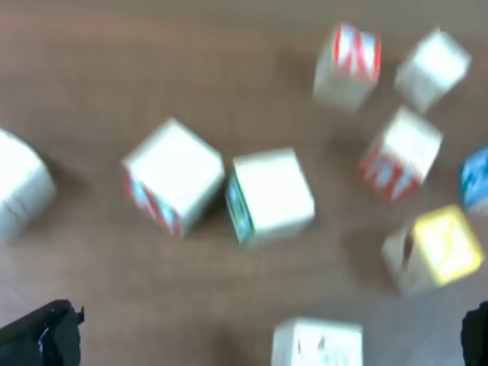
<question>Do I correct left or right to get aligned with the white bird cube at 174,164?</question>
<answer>Left</answer>
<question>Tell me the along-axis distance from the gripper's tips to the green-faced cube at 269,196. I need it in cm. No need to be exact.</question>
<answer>Approx. 9 cm</answer>
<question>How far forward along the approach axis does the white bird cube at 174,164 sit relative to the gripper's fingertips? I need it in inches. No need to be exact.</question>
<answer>Approx. 4 in</answer>
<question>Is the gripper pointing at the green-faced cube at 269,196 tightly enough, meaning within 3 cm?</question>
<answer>Yes</answer>
